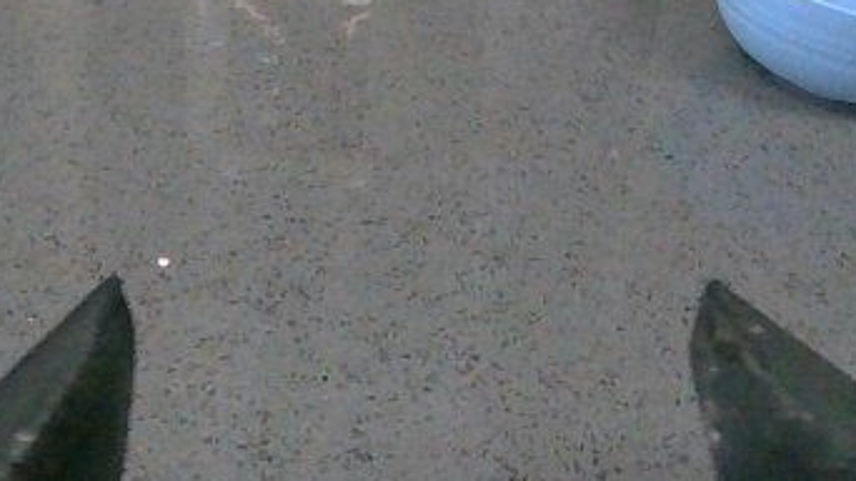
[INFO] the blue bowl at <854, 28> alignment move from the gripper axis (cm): right by 19.6, then down by 9.1
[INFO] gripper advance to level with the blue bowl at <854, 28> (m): 0.258
